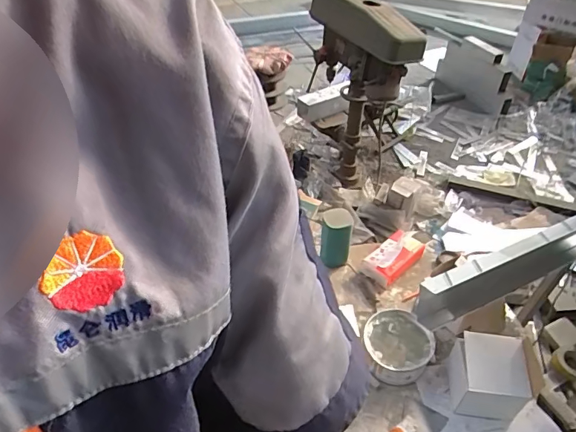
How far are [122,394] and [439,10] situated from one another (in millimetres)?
2813

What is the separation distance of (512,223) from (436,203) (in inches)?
12.91

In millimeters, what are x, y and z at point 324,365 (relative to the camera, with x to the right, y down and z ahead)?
(21, 88, 258)

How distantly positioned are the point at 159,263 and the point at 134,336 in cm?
2.9

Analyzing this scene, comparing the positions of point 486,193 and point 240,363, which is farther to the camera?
point 486,193

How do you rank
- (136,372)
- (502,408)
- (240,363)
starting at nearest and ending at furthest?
(136,372) → (240,363) → (502,408)

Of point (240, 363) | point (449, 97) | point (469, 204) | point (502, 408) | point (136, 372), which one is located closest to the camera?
point (136, 372)

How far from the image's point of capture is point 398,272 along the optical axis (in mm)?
1162

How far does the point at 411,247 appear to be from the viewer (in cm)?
121.1

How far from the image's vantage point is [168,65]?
0.551ft

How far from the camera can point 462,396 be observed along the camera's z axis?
3.077 ft

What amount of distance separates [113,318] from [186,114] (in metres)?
0.082

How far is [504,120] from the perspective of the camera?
2400 mm

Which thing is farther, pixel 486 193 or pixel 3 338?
pixel 486 193

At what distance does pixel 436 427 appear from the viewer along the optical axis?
90.5 centimetres

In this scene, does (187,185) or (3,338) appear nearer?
(3,338)

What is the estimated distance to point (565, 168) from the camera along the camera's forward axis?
86.01 inches

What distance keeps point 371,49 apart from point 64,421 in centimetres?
155.4

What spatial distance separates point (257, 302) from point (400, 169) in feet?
6.833

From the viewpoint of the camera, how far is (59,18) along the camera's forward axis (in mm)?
159

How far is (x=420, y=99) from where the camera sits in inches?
103.40

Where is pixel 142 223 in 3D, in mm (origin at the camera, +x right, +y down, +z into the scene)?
(-57, 3, 175)

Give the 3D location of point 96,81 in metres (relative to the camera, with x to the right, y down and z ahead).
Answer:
(-0.071, -0.050, 0.165)
